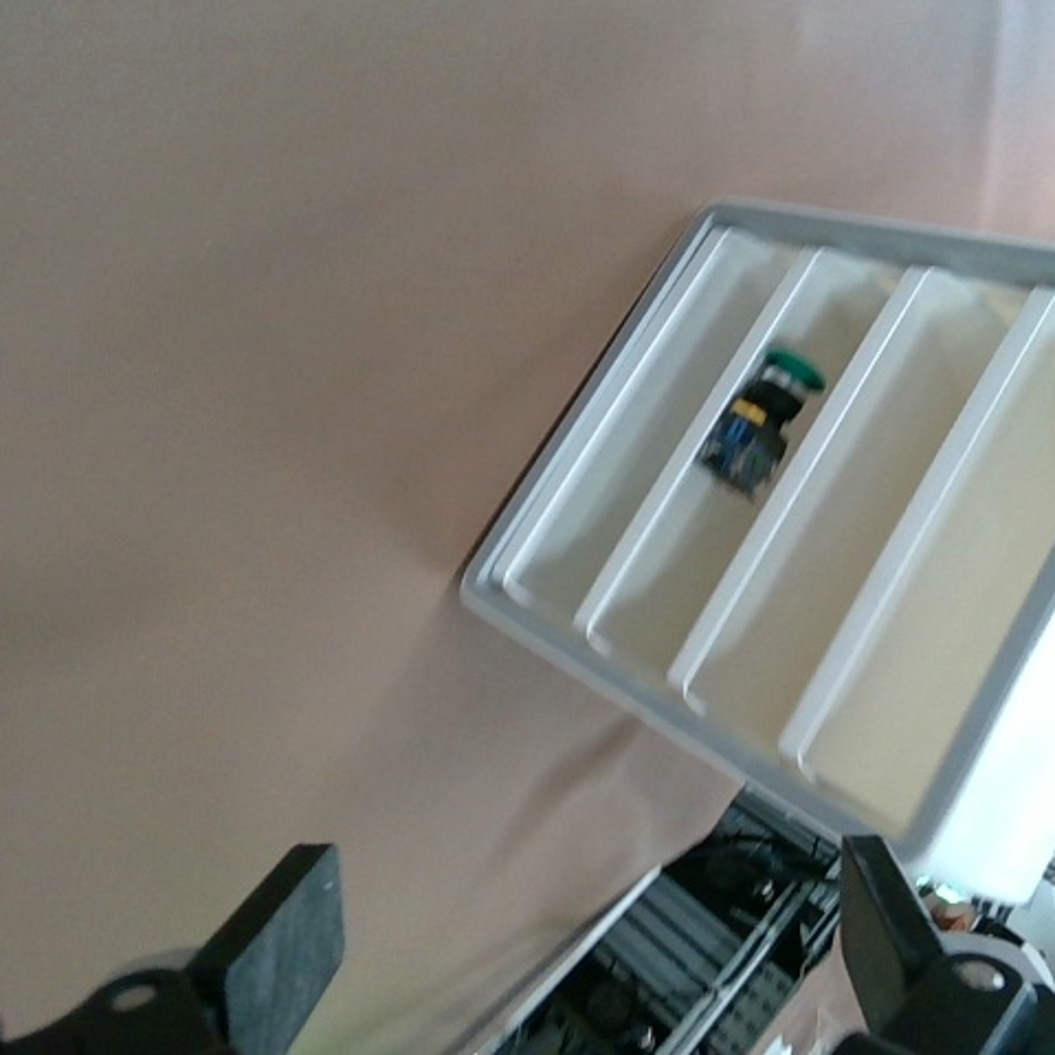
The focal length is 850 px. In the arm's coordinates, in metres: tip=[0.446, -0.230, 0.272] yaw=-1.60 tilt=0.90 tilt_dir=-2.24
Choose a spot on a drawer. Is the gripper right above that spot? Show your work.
Drawer: pixel (689, 550)
Spot straight below the gripper: (110, 431)
Offset right in the picture ≈ 0.213 m
Offset up in the picture ≈ -0.109 m
Picture right, in the arm's axes = (cos(yaw), sin(yaw)) = (cos(-1.60), sin(-1.60)) = (-0.029, -1.000)
Picture up, in the arm's axes = (-sin(yaw), cos(yaw)) = (1.000, -0.029)
Move = offset right × picture right + offset up × picture up = 0.213 × (-0.029, -1.000) + (-0.109) × (1.000, -0.029) = (-0.115, -0.210) m
New position = tip + move = (0.446, -0.230) + (-0.115, -0.210) = (0.331, -0.440) m
Length of the move = √((-0.115)² + (-0.210)²) = 0.239 m
Lined up (within 0.02 m)? 0.239 ≥ 0.02, so no
